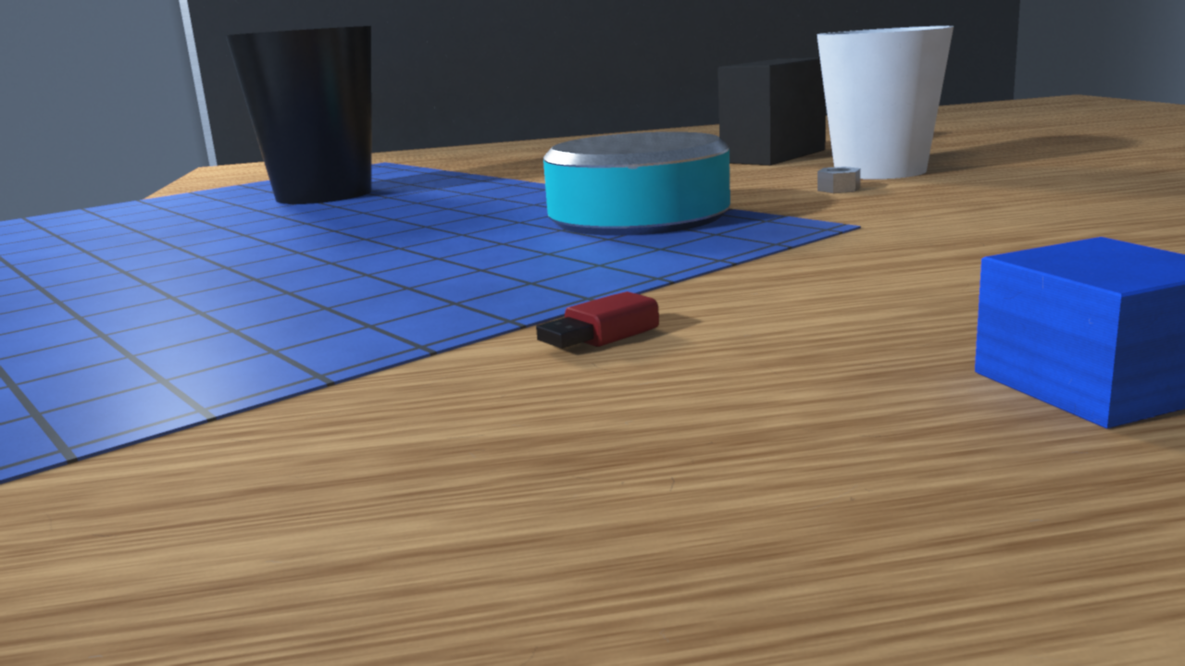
Work out how much farther the box seen at 772,110 lies from the camera than the nut seen at 839,179 does.
9.3 cm
Work out how far pixel 1063,246 is from the camera's viewpoint.
23.6 cm
For my depth test, please say which of the cup seen at 310,109 and pixel 1056,339 is the farther object.
the cup seen at 310,109
Straight-line distance, the nut seen at 839,179 to the box seen at 772,110?
11.0 cm
Where along the depth axis is pixel 1182,146, counting from the camera?
55.4 cm
Is pixel 894,70 more remote from the camera than pixel 207,648? Write 1 for yes and 0 for no.
1
